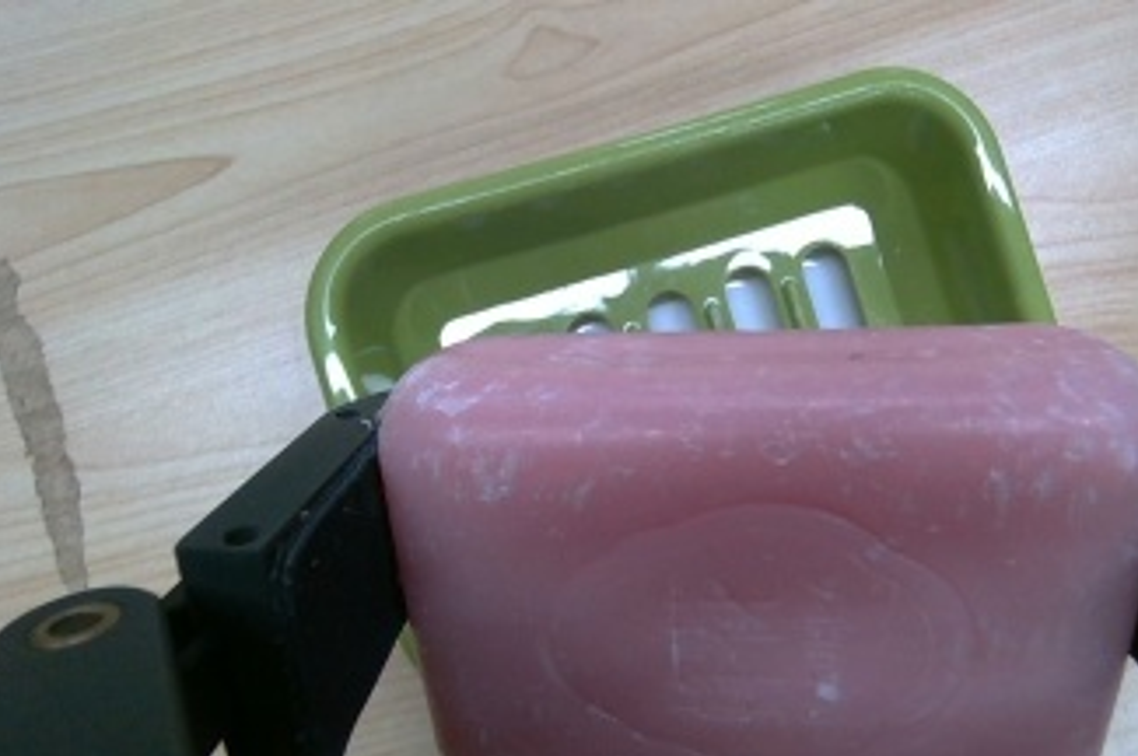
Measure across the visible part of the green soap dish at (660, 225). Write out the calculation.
Physical span ≈ 12.6 cm
Opposite edges: (313, 274), (1012, 188)
Span in pixels = √((1012 - 313)² + (274 - 188)²) = 704 px
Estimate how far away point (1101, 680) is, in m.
0.078
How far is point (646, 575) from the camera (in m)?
0.076
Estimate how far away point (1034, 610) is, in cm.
7.4
